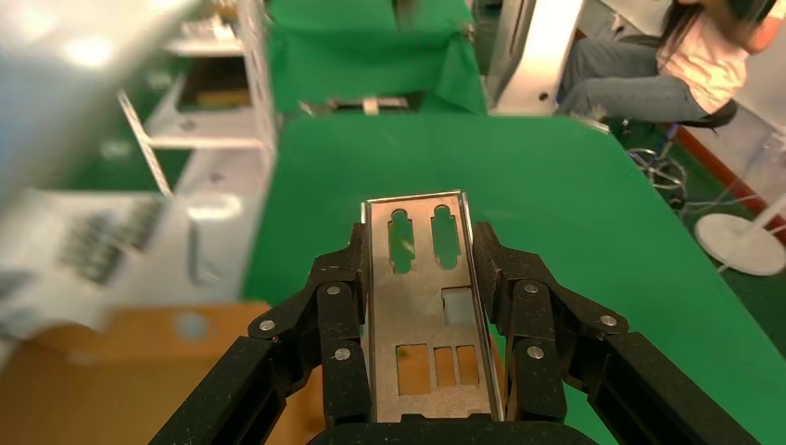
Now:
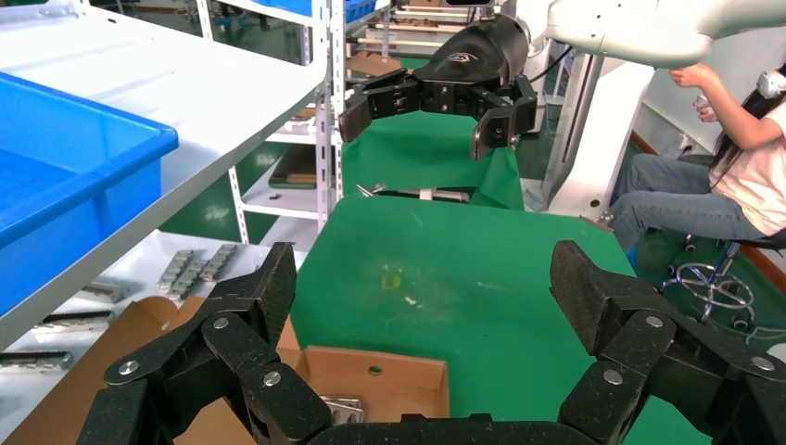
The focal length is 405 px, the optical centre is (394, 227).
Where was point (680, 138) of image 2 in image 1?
[612, 18]
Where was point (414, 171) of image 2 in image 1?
[361, 77]
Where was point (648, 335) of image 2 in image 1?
on the gripper
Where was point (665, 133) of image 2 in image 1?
[595, 15]
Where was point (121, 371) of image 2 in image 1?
on the gripper
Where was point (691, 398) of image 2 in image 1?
on the gripper
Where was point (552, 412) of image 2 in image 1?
hidden
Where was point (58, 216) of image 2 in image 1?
out of view
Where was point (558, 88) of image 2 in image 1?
out of view
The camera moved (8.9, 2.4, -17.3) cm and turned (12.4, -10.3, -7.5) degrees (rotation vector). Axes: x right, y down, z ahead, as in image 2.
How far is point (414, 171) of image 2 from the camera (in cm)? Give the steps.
Match in image 1: (361, 77)
Lens distortion: small
Without the rotation = (361, 77) rotated by (-12.4, 10.3, 7.5) degrees = (447, 172)
Disparity in x = 447 − 414 = 33 px
Pixels from centre = 447 − 394 = 53 px
Depth = (focal length × move right − pixels from centre × move ahead) ÷ disparity = (405 × 8.9 − 53 × (-17.3)) ÷ 33 = (3604.5 − (-916.9)) ÷ 33 = 4521.4 ÷ 33 = 137.0 cm
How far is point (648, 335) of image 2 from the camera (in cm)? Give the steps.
Match in image 1: it moves with the camera, so can't triangulate
Depth ≈ 9.9 cm
